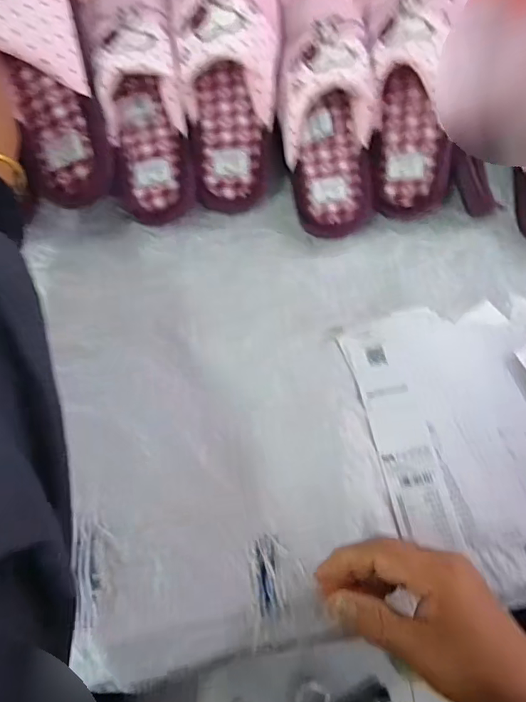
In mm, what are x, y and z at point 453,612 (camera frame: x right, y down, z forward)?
(108, 149, 280)

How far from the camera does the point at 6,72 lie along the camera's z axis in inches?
15.98

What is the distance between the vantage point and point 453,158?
467 mm

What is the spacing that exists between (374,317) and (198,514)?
0.238 m

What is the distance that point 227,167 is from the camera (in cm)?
47.1

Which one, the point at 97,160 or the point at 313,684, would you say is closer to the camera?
the point at 97,160

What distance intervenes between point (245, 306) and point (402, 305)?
152mm

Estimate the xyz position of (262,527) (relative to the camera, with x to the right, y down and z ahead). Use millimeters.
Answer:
(-1, 136, 374)

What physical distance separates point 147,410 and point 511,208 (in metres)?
0.432

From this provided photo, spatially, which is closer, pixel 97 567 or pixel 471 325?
pixel 97 567

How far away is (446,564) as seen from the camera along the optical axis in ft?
0.955

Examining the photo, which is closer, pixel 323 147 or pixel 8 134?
pixel 8 134

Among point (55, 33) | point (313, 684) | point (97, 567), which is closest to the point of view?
point (97, 567)

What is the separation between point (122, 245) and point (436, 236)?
32.1 cm

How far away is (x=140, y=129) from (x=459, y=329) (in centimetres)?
35.5

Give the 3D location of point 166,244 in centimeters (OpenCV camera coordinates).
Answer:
(-9.6, -10.5, 47.2)

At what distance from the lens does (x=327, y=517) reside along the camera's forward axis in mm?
382

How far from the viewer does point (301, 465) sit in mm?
397

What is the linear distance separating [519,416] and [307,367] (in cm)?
18.5

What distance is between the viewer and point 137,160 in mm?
454

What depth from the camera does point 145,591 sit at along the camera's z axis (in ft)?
1.136

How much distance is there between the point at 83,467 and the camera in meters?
0.377

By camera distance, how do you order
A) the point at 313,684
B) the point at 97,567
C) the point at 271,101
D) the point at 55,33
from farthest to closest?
the point at 313,684, the point at 271,101, the point at 55,33, the point at 97,567
